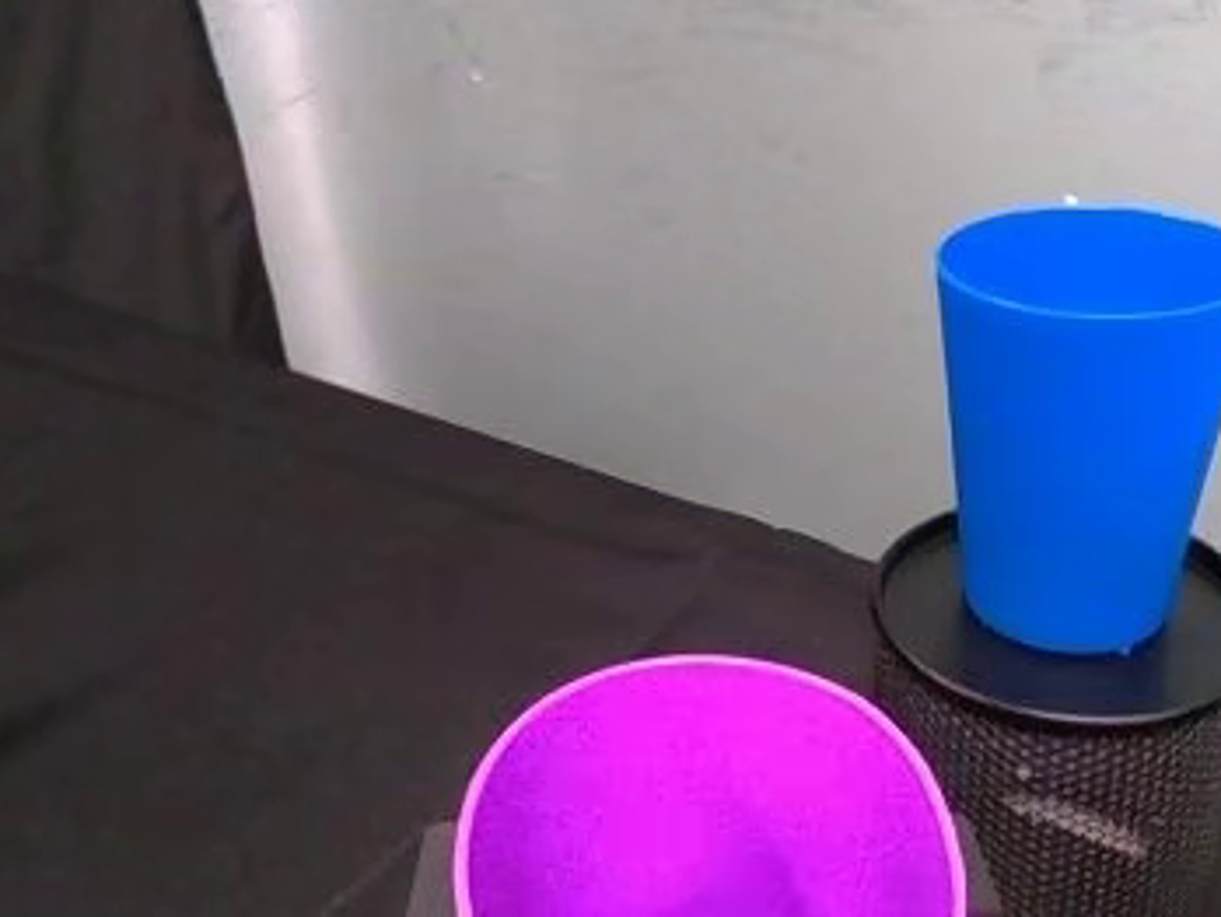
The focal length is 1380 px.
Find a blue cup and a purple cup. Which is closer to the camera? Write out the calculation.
Blue cup: pixel (1096, 323), depth ~ 24.9 cm
Purple cup: pixel (708, 852), depth ~ 16.5 cm
Depths: 16.5 < 24.9
Closer: purple cup
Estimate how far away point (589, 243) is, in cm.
91.7
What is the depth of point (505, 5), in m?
0.879
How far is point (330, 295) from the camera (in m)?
1.101
